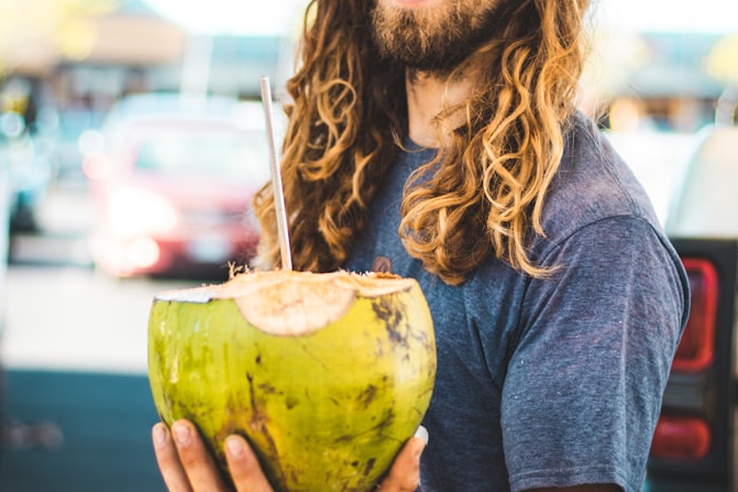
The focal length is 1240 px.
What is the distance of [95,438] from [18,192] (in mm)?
12310

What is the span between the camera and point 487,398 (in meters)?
2.03

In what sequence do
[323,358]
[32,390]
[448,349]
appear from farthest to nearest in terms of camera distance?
[32,390] > [448,349] > [323,358]

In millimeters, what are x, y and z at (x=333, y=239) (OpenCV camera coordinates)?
(-66, -13, 2340)

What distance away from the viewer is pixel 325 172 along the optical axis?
96.0 inches

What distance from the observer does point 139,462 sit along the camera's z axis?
6950 millimetres

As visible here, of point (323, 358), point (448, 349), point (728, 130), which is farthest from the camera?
point (728, 130)

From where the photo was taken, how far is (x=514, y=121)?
2.10 meters

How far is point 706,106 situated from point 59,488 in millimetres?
47381

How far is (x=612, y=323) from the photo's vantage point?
1.83 metres

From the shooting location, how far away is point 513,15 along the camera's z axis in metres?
2.28

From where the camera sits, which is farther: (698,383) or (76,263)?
(76,263)

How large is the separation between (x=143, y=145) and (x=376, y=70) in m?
10.4

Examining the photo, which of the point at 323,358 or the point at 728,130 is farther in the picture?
the point at 728,130

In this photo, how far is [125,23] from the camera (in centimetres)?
4519

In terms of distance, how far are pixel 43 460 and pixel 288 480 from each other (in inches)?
220

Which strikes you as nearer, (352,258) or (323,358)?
(323,358)

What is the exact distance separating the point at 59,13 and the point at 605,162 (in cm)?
4402

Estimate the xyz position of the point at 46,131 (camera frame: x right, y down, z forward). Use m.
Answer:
(-7.39, -2.62, 28.41)

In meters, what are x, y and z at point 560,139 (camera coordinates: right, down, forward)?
(0.31, -0.17, 2.03)

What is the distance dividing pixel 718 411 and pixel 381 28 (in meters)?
1.37

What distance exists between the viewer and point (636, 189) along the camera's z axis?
6.61ft

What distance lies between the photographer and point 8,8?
133 ft
